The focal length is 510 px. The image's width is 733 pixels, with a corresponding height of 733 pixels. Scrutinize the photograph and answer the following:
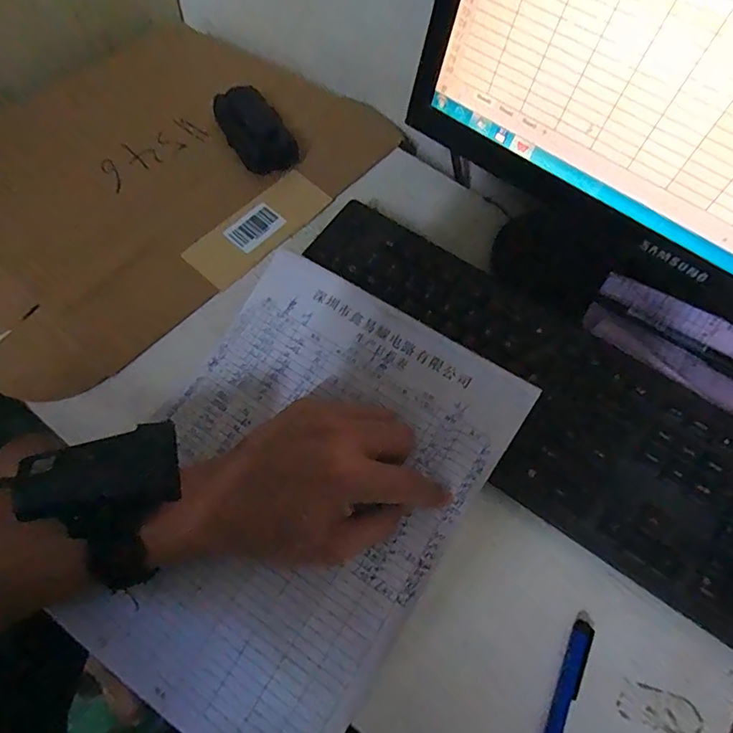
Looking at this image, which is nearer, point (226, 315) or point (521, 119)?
point (521, 119)

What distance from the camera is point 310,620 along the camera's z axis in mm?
304

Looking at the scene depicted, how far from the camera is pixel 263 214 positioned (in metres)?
0.453

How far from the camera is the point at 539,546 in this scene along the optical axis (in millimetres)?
336

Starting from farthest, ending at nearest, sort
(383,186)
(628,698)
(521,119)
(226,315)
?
1. (383,186)
2. (226,315)
3. (521,119)
4. (628,698)

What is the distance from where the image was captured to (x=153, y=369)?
378 millimetres

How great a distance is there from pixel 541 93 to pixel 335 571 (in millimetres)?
332

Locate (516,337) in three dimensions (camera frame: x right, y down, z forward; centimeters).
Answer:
(11.1, -2.1, 37.5)

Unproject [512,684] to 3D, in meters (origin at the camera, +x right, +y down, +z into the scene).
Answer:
(0.087, 0.189, 0.302)

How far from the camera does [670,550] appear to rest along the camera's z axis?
0.321 m

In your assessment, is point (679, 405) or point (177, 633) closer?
point (177, 633)

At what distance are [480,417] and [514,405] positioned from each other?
24mm

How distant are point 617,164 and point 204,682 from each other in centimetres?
40.6

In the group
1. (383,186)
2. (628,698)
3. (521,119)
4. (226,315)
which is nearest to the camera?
(628,698)

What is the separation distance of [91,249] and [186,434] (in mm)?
174

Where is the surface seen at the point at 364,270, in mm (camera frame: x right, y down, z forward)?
(-1, -75, 400)

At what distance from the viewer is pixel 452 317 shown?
0.379 m

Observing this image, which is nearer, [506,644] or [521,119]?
[506,644]

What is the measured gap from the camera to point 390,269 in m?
0.400

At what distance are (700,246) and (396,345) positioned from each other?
0.682 ft

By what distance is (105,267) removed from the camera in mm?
401

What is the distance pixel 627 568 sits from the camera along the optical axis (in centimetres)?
32.0

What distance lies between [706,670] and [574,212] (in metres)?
0.342
